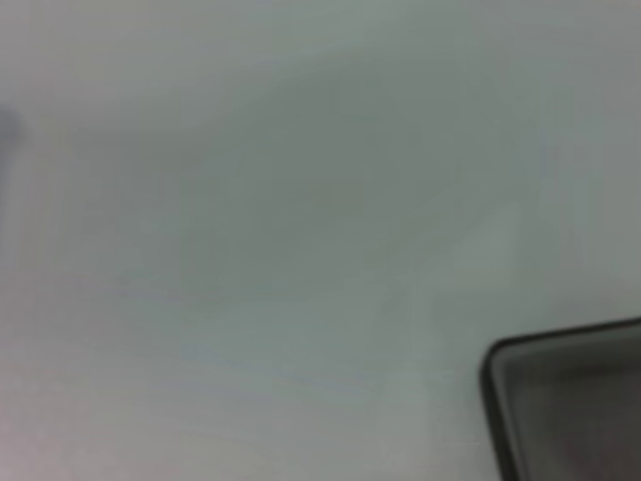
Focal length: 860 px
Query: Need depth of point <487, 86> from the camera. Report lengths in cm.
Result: 30.6 cm
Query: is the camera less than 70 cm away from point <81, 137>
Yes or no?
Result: yes
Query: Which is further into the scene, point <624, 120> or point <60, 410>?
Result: point <624, 120>
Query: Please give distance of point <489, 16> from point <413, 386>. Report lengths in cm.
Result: 14.3 cm
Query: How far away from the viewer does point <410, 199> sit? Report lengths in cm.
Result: 28.9 cm
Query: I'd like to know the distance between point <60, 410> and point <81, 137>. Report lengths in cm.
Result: 9.1 cm
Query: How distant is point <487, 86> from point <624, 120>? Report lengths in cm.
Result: 5.0 cm
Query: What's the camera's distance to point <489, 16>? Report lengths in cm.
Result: 31.8 cm
